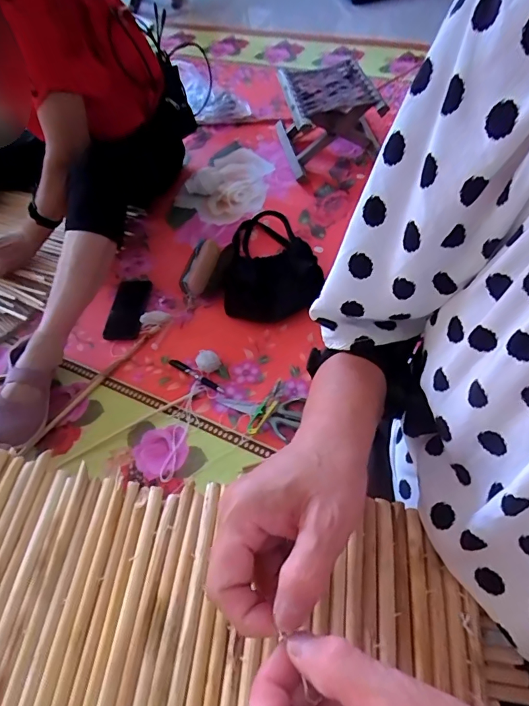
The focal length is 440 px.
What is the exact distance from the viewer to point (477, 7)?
8.17 inches

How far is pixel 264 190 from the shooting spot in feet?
3.810

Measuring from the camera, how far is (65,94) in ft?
2.622

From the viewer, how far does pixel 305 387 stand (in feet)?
2.783

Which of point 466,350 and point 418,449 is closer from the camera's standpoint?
point 466,350

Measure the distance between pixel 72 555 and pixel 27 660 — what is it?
5.9cm

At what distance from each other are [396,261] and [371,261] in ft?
0.057

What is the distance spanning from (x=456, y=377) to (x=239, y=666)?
214 mm

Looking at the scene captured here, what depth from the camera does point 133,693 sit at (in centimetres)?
25.8

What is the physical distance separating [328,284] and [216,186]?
0.978 meters

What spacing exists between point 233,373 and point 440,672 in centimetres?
66.0

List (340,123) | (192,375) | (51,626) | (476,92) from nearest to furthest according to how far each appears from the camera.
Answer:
(476,92) → (51,626) → (192,375) → (340,123)

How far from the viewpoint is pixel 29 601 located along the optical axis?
28.2 cm

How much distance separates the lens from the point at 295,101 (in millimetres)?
1093

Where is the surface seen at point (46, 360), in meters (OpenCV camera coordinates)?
(-0.416, 0.014, 0.845)

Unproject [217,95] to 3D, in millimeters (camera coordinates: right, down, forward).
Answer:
(-146, -800, 1376)

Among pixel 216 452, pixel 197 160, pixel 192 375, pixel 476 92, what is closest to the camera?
pixel 476 92

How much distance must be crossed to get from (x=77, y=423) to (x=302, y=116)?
87.2 centimetres

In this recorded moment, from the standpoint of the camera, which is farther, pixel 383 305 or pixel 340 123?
pixel 340 123

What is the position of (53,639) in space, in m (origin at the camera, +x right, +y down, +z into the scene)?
(-0.128, 0.174, 0.269)

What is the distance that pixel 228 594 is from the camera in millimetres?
215

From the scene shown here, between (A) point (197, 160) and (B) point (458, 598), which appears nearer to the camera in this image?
(B) point (458, 598)

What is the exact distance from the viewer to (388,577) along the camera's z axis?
286mm
